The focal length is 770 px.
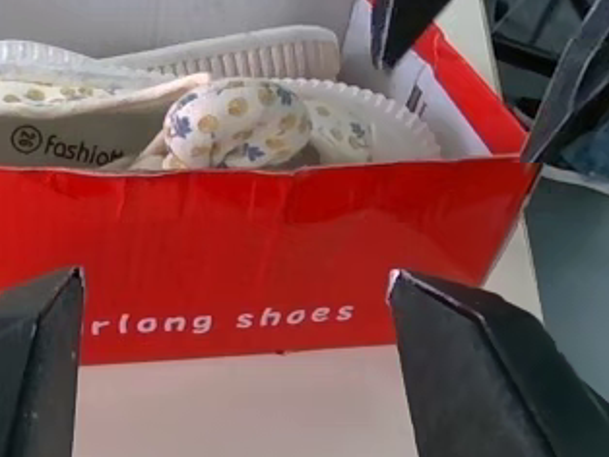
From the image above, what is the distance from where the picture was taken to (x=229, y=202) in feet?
0.661

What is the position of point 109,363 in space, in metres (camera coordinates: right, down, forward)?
(-0.062, 0.043, 0.234)

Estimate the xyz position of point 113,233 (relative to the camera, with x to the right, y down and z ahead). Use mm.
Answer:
(-50, 1, 197)

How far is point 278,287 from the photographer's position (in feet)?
0.757

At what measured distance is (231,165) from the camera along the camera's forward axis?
215 mm

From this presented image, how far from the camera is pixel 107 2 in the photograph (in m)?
0.319

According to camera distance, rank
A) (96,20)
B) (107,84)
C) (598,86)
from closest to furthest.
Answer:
(598,86)
(107,84)
(96,20)

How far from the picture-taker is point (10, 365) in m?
0.068

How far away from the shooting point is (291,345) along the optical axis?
253 millimetres

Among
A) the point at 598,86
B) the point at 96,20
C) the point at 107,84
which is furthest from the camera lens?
the point at 96,20

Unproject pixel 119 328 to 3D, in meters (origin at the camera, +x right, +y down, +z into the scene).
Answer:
(-0.056, 0.030, 0.223)

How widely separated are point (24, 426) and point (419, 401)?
51mm

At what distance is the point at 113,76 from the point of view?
0.242m

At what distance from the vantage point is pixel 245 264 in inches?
8.66

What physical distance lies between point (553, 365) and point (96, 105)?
17.9cm

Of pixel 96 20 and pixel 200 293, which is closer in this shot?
pixel 200 293

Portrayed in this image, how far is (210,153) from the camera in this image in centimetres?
21.2

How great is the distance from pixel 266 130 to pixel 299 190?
23 mm

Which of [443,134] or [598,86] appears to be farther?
[443,134]

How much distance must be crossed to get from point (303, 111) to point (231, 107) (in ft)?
0.086

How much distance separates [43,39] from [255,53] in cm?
9.2
